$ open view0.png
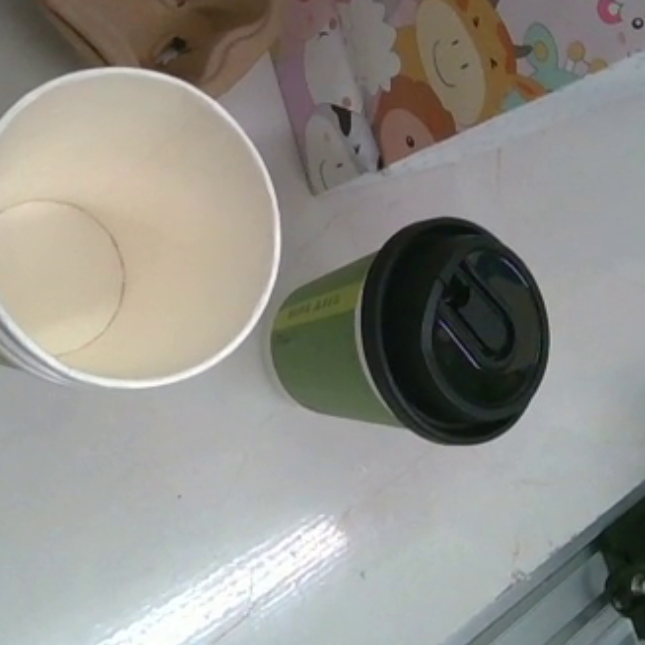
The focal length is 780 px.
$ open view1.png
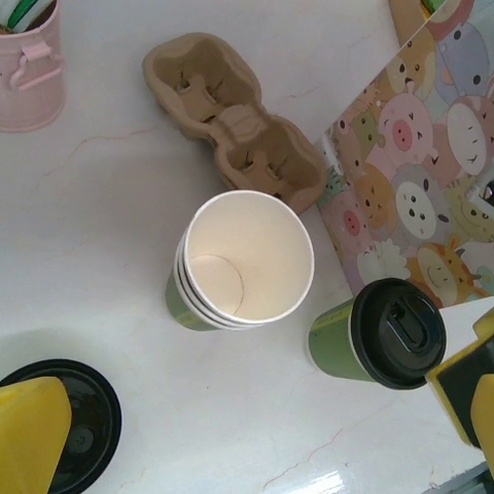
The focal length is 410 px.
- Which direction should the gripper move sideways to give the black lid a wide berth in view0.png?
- left
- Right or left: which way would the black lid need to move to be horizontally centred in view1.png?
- left
